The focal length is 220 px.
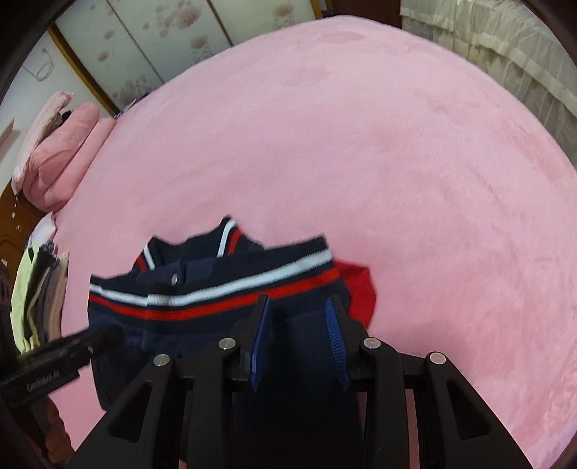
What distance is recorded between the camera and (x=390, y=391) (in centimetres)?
4.9

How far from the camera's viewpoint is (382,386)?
51 millimetres

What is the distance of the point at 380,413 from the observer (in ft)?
0.143

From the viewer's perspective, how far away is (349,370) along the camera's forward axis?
0.062 meters

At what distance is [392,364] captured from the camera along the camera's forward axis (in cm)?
5.8
